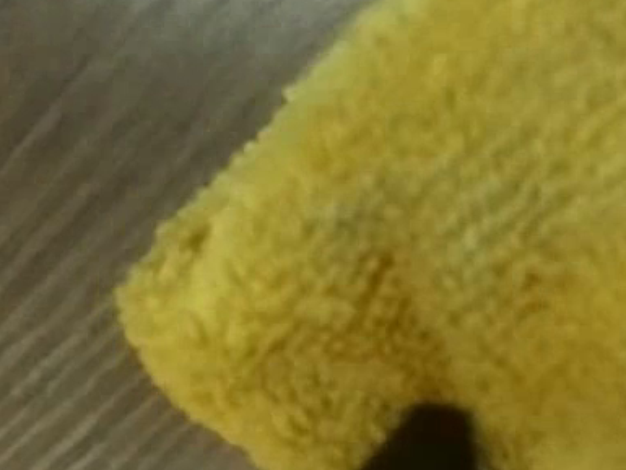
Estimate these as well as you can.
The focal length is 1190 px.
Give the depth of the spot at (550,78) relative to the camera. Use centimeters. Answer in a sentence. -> The depth of the spot at (550,78) is 12.6 centimeters.
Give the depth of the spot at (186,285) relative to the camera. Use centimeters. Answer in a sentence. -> The depth of the spot at (186,285) is 14.9 centimeters.
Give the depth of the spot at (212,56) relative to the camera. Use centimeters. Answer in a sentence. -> The depth of the spot at (212,56) is 15.5 centimeters.
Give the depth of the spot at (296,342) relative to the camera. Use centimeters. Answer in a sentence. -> The depth of the spot at (296,342) is 14.6 centimeters.
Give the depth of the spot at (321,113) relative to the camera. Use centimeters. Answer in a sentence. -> The depth of the spot at (321,113) is 13.9 centimeters.
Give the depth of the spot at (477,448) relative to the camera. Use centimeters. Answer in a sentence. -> The depth of the spot at (477,448) is 14.4 centimeters.
